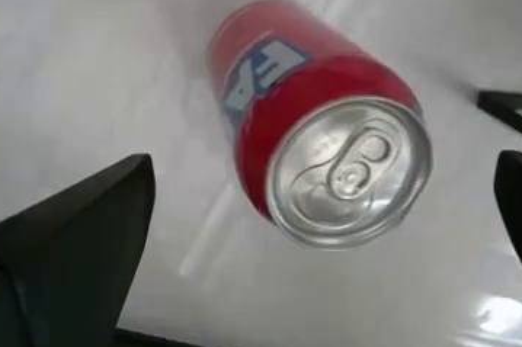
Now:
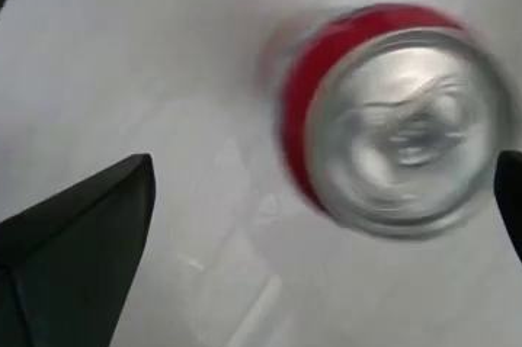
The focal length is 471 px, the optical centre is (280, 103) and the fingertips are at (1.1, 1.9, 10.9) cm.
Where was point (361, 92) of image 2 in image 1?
[299, 160]
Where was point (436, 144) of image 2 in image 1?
[368, 177]
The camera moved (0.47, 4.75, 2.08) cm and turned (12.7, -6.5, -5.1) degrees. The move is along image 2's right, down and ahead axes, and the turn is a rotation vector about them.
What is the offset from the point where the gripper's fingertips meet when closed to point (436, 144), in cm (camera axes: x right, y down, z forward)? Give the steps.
Match in image 1: (368, 177)
Lens distortion: small
Corrected for the turn = (368, 177) rotated by (-12.7, 6.5, 5.1) degrees = (420, 305)
Parallax in y = 305 - 144 = 161 px
Pixels from centre = 305 - 103 = 202 px
Depth = (focal length × move down - pixels from centre × move ahead) / parallax = (471 × 4.75 - 202 × 2.08) / 161 = (2237.25 - 420.16) / 161 = 1817.09 / 161 = 11.3 cm
Right of the camera = (x - centre x) × depth / focal length = (436 - 280) × 11.3 / 471 = 3.7 cm
Down from the camera = (y - centre y) × depth / focal length = (144 - 103) × 11.3 / 471 = 1.0 cm
Offset = (right, down, depth) - fingertips = (3.7, 1.0, 11.3) - (1.1, 1.9, 10.9) = (2.6, -0.9, 0.4) cm
Is that point where the fingertips would close? maybe
